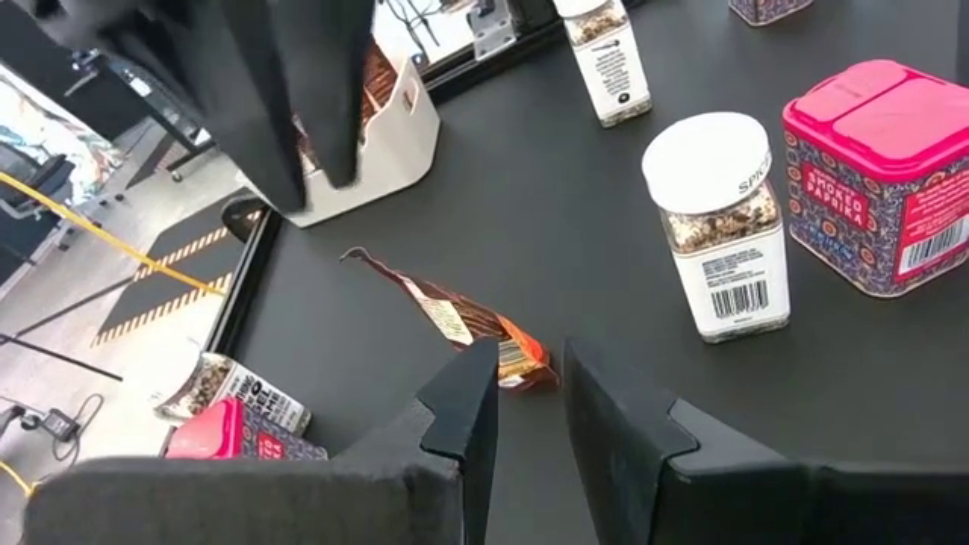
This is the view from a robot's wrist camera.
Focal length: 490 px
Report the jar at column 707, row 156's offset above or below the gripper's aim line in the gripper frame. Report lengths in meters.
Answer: The TCP, moving up or down in gripper coordinates to center on the jar at column 707, row 156, needs to go 0.035 m up.
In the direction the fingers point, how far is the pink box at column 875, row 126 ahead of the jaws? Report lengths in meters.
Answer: Around 0.099 m forward.
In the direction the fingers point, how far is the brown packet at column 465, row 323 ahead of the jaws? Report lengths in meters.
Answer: Around 0.122 m forward.
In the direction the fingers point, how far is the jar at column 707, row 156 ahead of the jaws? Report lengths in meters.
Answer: Around 0.093 m forward.
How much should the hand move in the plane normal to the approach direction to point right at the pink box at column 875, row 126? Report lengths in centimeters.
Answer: The in-plane displacement from the gripper axis to the pink box at column 875, row 126 amounts to 13.8 cm to the right and 4.6 cm up.
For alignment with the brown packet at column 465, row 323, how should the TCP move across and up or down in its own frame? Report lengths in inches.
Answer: It's 0.9 in to the left and 1.9 in down in the gripper's frame.
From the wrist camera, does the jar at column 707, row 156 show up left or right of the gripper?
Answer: Right, as far as I can tell.
